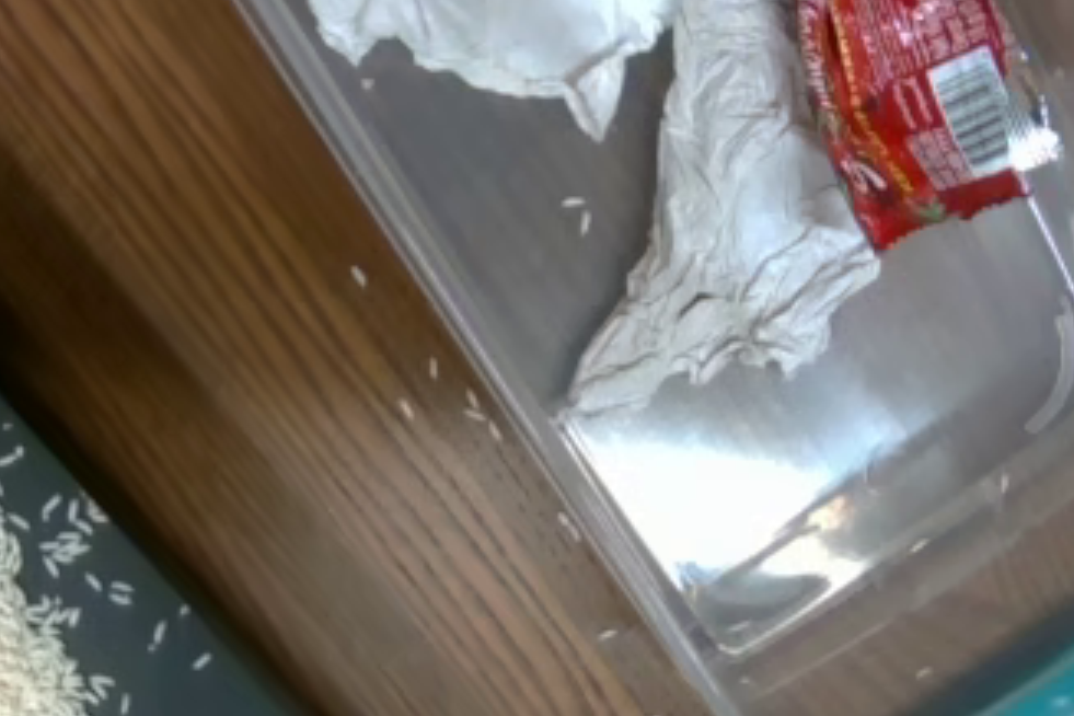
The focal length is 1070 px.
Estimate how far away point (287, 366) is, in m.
0.313
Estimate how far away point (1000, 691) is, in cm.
36.1
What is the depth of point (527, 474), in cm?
32.9
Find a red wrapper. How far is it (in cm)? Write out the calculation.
Location: (937, 139)
Edge pixels: (810, 77), (994, 5)
Span in pixels = sqrt((994 - 810)^2 + (77 - 5)^2) = 198 px
Physical span ≈ 5.3 cm
Depth = focal length * physical span / span in pixels = 1070 * 5.3 / 198 = 28.6 cm
